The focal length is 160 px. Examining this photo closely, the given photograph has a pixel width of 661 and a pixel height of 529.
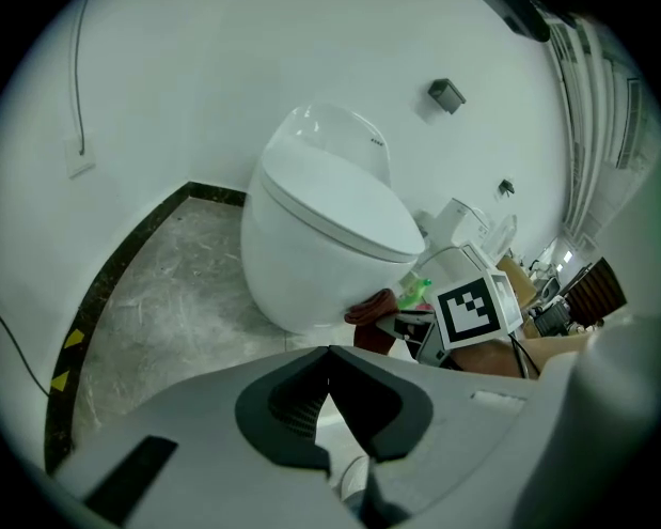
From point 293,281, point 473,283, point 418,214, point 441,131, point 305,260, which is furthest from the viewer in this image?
point 418,214

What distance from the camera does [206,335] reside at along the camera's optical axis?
14.30 inches

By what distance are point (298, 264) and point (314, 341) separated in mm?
376

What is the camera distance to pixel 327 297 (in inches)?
9.69

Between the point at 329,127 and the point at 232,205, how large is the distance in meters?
0.69

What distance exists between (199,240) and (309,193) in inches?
25.38

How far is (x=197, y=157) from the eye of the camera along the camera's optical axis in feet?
1.95

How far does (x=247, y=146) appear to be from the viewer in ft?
2.09

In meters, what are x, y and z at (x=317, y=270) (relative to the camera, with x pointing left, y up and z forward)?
(0.017, -0.009, 0.212)

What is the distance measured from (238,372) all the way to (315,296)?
18.4 cm

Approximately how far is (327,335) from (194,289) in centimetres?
47.0

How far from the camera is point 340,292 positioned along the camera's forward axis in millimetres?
236

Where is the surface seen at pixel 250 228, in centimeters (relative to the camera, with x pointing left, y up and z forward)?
(13.4, 6.1, 25.1)

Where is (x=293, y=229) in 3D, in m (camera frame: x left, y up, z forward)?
(0.045, 0.042, 0.188)

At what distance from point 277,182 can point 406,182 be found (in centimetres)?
99.8

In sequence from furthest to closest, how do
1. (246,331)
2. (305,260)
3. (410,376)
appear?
1. (246,331)
2. (305,260)
3. (410,376)

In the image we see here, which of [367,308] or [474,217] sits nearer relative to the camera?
[367,308]

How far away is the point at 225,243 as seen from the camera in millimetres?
617

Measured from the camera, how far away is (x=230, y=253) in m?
0.59

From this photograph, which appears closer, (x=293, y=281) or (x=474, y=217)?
(x=293, y=281)

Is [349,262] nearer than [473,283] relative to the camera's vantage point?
No

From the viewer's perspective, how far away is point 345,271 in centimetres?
20.7

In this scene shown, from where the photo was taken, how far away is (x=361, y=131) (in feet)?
1.50
